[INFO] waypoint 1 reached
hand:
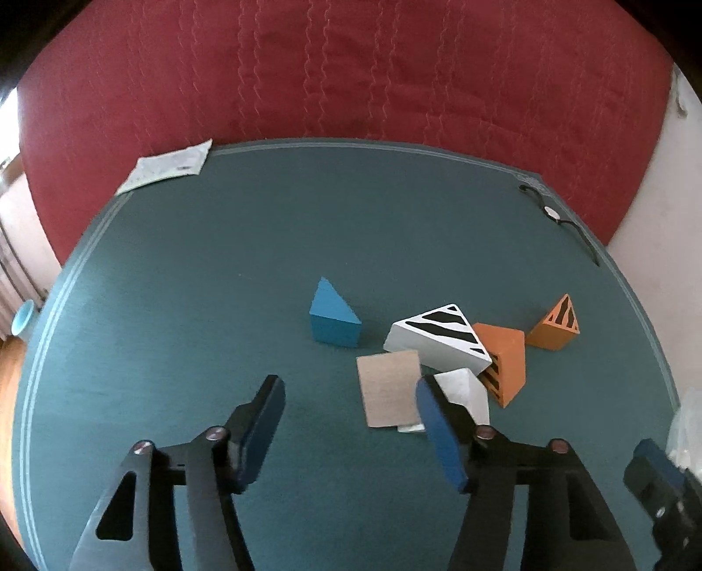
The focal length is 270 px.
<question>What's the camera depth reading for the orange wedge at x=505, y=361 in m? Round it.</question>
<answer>About 0.13 metres.</answer>
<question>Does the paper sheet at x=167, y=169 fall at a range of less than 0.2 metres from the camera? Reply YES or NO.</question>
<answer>NO</answer>
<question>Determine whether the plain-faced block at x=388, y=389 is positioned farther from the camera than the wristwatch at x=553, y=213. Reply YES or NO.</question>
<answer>NO</answer>
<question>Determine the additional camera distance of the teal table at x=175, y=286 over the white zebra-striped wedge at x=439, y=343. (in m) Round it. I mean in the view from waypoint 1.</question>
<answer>Depth difference is 0.04 metres.</answer>
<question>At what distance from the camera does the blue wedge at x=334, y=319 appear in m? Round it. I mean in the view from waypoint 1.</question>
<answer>Roughly 0.14 metres.</answer>
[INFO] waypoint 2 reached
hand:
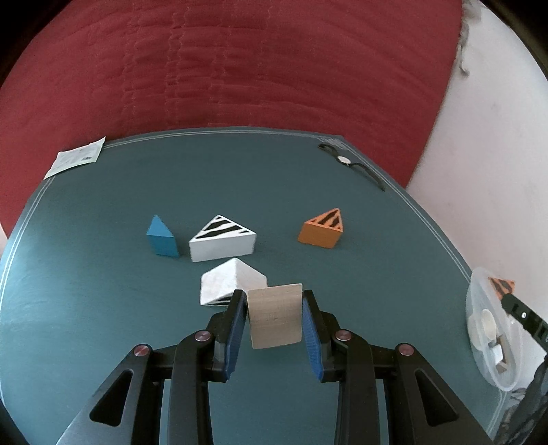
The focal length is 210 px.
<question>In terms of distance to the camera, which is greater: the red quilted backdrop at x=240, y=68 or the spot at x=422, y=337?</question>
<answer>The more distant is the red quilted backdrop at x=240, y=68.</answer>
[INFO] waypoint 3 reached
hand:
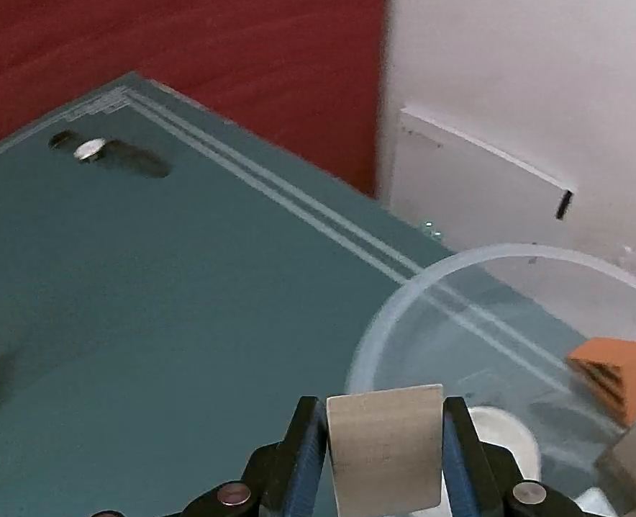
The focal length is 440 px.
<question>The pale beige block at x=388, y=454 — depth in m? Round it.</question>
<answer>I'd estimate 0.10 metres.</answer>
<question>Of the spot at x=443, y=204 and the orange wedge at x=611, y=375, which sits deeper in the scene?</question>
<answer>Farther: the spot at x=443, y=204</answer>
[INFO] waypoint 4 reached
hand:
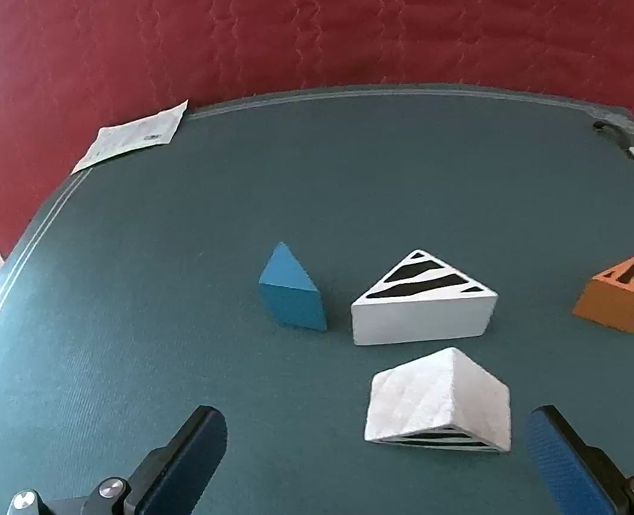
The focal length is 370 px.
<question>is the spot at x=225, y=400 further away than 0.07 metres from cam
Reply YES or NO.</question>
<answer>YES</answer>
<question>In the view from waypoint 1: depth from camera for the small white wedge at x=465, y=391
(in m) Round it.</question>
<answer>Its depth is about 0.12 metres.</answer>
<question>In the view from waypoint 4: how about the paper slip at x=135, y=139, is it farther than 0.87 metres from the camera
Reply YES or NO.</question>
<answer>NO</answer>
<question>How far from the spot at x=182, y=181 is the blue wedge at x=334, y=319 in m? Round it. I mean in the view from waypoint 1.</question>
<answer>It's about 0.29 metres.</answer>
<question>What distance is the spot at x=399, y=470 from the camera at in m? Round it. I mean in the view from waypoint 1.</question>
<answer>I'd say 0.12 metres.</answer>
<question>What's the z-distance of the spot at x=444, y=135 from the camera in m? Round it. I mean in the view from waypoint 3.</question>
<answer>0.86 metres or so.</answer>
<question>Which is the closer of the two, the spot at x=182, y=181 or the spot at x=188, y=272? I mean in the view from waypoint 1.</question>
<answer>The spot at x=188, y=272 is in front.</answer>
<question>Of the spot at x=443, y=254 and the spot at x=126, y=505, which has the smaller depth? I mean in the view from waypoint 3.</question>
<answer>Should be the spot at x=126, y=505.</answer>
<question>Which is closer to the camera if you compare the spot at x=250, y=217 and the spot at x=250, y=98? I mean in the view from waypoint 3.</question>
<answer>The spot at x=250, y=217 is closest.</answer>
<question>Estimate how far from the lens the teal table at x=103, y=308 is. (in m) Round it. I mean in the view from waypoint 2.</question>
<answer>Somewhere near 0.13 metres.</answer>
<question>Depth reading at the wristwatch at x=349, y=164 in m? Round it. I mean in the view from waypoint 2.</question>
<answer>0.40 metres from the camera.</answer>
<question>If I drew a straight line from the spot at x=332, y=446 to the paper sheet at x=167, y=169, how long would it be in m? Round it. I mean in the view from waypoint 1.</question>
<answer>Looks like 0.39 metres.</answer>
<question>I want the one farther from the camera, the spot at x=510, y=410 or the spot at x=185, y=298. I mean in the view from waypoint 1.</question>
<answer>That's the spot at x=185, y=298.</answer>
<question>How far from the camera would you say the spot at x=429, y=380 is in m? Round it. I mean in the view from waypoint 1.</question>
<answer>It's roughly 0.11 metres from the lens.</answer>
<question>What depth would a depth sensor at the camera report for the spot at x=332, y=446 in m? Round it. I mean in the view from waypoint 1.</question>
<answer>Close to 0.12 metres.</answer>
